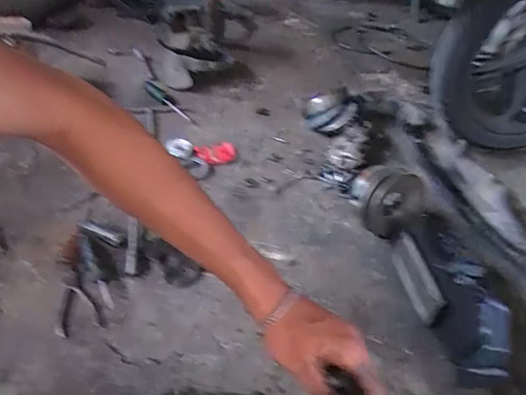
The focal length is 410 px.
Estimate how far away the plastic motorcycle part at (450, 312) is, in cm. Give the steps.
Edges: (411, 225), (505, 380)
True size across the line of sight ~ 29.1 cm
Size in pixels = sqrt((505 - 411)**2 + (380 - 225)**2) = 181 px
Distance from the camera = focal length * true size / size in pixels = 410 * 29.1 / 181 = 65.9 cm
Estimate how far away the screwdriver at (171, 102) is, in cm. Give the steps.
Edges: (149, 80), (192, 123)
True size across the line of sight ~ 16.1 cm
Size in pixels = sqrt((192 - 149)**2 + (123 - 80)**2) = 61 px
Distance from the camera = focal length * true size / size in pixels = 410 * 16.1 / 61 = 108.2 cm
